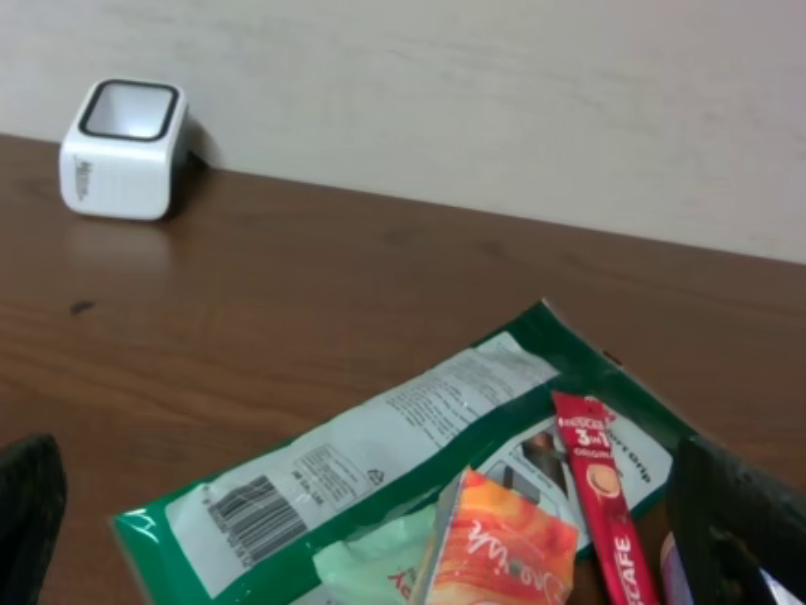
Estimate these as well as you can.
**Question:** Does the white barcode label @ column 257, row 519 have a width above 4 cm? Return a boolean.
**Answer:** False

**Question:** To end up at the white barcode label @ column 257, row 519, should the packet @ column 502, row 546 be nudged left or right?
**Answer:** Left.

